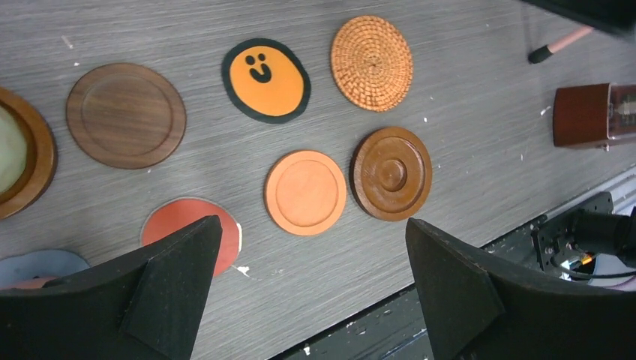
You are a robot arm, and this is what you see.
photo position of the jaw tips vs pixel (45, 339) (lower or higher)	higher
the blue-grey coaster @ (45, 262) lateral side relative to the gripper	left
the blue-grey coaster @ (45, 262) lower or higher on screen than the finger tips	lower
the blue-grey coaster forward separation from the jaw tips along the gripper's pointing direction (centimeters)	3.3
